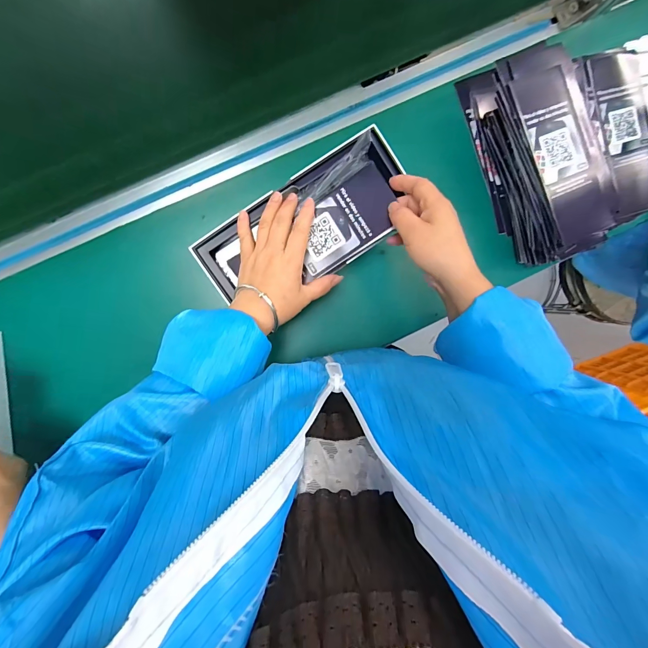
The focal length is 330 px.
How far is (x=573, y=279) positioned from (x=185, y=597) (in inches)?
38.53

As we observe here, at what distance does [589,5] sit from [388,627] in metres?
0.71

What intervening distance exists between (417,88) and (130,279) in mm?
485

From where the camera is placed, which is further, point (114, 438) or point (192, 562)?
point (114, 438)

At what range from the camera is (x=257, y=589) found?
12.8 centimetres

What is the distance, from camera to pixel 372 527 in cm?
15.0

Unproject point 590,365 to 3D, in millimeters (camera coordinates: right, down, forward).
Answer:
(1027, 159, 1287)

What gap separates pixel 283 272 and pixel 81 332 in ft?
1.10

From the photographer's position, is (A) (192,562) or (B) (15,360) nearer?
(A) (192,562)

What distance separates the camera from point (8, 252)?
43.8 centimetres

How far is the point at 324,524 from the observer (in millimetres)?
150

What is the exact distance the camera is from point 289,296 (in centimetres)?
35.5

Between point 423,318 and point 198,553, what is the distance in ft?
1.35

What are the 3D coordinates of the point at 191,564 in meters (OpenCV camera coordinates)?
(-0.048, 0.087, 0.121)

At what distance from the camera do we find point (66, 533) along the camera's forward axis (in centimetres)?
17.8

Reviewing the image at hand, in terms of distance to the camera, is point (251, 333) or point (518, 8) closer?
point (251, 333)

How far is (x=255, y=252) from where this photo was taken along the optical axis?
0.37 metres

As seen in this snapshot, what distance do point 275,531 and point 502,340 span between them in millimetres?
255

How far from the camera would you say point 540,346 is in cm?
30.6

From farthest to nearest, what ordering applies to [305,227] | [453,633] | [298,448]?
[305,227] > [298,448] > [453,633]

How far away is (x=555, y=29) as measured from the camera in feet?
1.55

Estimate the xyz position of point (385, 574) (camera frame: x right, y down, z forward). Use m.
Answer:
(0.024, 0.098, 0.131)

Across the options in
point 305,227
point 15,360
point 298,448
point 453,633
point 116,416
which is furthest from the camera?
point 15,360
